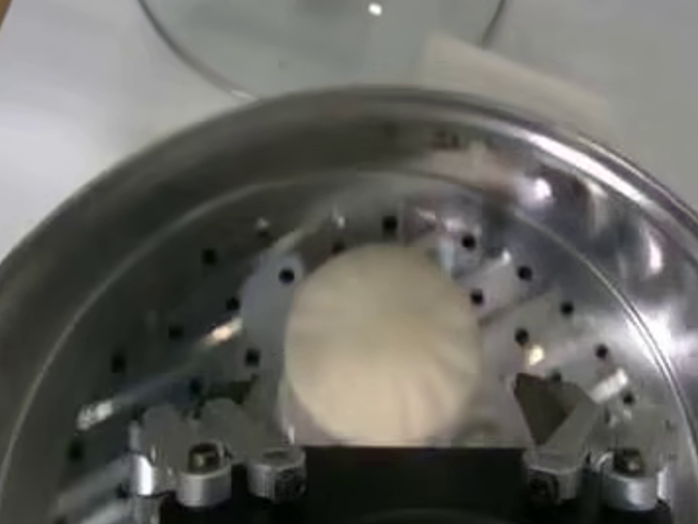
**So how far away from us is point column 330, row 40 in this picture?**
~44.5 centimeters

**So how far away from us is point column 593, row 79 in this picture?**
~46.3 centimeters

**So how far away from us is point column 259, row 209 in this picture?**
~27.2 centimeters

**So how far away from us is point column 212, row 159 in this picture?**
~21.4 centimeters

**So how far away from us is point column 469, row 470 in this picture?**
~15.7 centimeters

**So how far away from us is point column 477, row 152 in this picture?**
~24.2 centimeters

